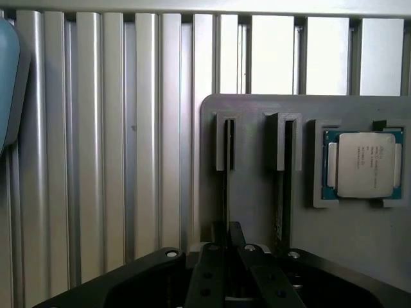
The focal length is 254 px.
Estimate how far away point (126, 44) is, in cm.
17.8
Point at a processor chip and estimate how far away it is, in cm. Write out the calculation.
Location: (365, 163)
Edge pixels: (364, 198), (368, 132)
Apparent size = √((368 - 364)² + (198 - 132)²) = 66 px
Actual size ≈ 4.2 cm
Distance = focal length · actual size / apparent size = 254 · 4.2 / 66 = 16.2 cm
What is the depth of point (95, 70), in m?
0.175
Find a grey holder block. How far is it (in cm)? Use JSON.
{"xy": [257, 212], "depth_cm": 17.4}
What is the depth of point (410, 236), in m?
0.177
